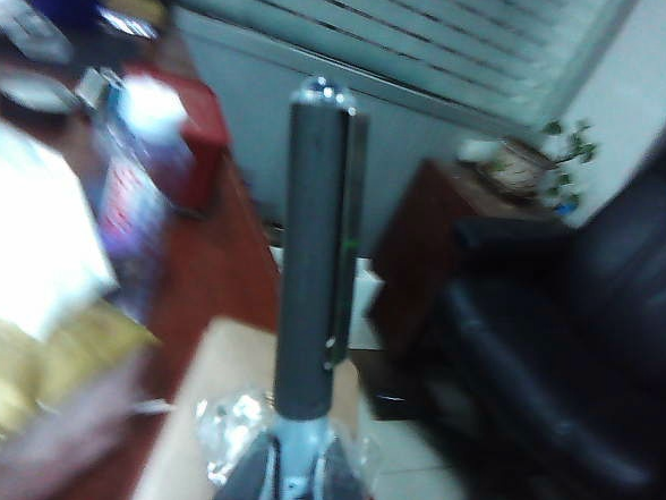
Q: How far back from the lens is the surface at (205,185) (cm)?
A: 52.9
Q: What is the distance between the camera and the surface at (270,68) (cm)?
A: 132.9
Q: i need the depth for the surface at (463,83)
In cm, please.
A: 157.6
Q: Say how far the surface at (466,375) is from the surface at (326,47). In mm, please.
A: 912
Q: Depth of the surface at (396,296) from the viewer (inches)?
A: 65.3
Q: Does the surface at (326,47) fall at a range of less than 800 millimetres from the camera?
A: no
